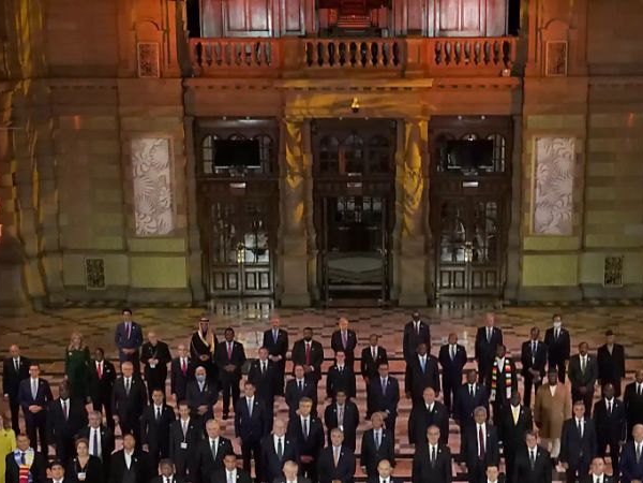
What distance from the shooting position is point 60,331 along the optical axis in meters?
21.4

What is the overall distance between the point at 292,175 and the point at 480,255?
4440mm

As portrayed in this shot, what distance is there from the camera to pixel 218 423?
12.4 meters

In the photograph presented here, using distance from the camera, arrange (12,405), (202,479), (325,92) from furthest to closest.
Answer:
(325,92)
(12,405)
(202,479)

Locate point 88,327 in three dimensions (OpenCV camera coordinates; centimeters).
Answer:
(-464, 172, 2158)

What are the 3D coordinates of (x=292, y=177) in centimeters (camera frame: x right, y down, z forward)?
(-61, -132, 2234)

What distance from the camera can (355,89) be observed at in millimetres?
21648

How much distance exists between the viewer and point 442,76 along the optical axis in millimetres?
22040

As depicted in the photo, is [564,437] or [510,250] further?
[510,250]

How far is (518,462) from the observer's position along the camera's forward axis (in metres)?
12.1

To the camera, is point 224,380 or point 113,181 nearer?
point 224,380

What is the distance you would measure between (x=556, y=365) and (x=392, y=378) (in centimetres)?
319

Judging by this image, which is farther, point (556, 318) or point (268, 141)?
point (268, 141)

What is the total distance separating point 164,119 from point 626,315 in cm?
1033

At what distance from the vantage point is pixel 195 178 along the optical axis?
75.1 feet

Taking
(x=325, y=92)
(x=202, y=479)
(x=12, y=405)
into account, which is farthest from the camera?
(x=325, y=92)

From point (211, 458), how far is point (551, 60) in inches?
507

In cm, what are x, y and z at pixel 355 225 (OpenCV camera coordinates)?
(72, -33, 2308)

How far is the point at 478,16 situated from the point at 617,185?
4.58 metres

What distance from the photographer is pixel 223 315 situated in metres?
22.3

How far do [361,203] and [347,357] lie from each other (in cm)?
750

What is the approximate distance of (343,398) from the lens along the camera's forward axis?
13.6 m

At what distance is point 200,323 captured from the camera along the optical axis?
16.2m
